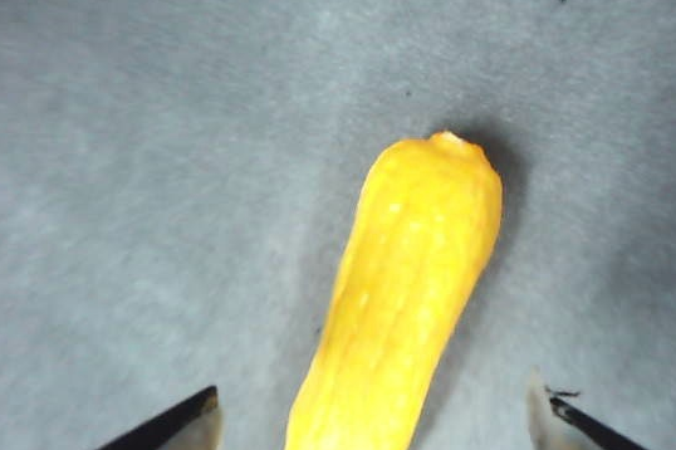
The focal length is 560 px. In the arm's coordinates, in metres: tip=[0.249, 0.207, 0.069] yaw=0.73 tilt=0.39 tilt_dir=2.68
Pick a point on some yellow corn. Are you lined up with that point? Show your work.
Yellow corn: pixel (426, 225)
Going straight down, the gripper lands at: (390, 386)
Offset right in the image: about 0.010 m
Offset up in the image: about 0.044 m
Image right, in the arm's axes = (cos(yaw), sin(yaw)) = (cos(0.73), sin(0.73)) = (0.745, 0.667)
Image up, in the arm's axes = (-sin(yaw), cos(yaw)) = (-0.667, 0.745)
Move = offset right * image right + offset up * image up = 0.010 * (0.745, 0.667) + 0.044 * (-0.667, 0.745) = (-0.022, 0.039) m
Goal = tip + move = (0.249, 0.207) + (-0.022, 0.039) = (0.227, 0.246) m
Distance to move = sqrt((-0.022)^2 + 0.039^2) = 0.045 m
Lined up (within 0.02 m)? 0.045 >= 0.02, so no
